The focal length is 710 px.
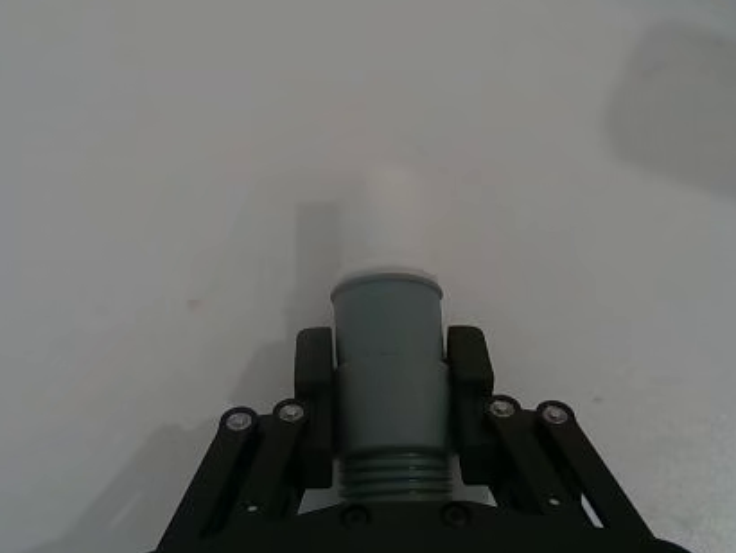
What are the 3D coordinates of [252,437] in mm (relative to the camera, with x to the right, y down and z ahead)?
(-23, 32, 140)

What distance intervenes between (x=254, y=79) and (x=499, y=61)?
0.07m

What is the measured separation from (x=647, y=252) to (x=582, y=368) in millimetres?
39

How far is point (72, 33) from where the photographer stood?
0.700 feet

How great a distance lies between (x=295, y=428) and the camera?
140mm

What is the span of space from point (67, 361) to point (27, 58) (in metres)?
0.10

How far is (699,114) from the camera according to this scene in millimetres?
209

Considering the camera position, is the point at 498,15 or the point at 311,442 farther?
the point at 498,15

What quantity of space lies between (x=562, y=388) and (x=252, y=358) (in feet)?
0.25

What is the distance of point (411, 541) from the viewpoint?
10.2 centimetres

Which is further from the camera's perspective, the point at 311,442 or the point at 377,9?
the point at 377,9

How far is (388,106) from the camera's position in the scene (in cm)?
19.5

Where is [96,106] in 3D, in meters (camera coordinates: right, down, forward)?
(-0.078, -0.049, 0.202)

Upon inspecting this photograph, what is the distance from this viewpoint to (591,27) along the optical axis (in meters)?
0.22

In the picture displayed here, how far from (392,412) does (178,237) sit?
0.08m

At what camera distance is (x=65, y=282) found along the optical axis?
181 millimetres

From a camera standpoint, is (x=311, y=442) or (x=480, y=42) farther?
(x=480, y=42)

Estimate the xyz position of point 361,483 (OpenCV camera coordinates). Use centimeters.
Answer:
(-0.1, 4.2, 14.2)

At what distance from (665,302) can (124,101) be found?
0.16 m

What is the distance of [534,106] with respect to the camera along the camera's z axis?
199 mm

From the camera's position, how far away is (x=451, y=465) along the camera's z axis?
5.88 inches
